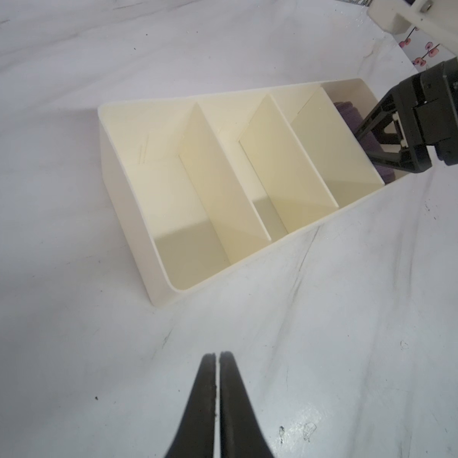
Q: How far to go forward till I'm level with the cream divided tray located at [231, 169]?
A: 0.119 m.
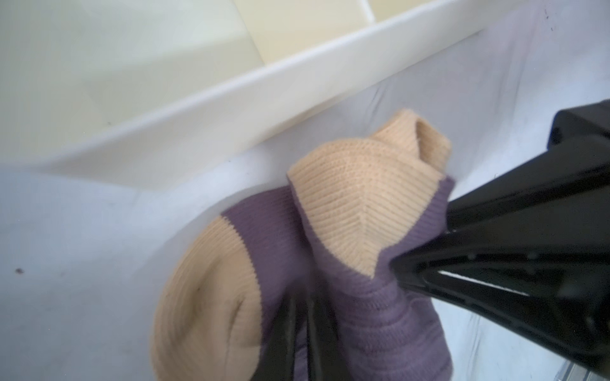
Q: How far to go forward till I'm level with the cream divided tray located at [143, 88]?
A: 0.033 m.
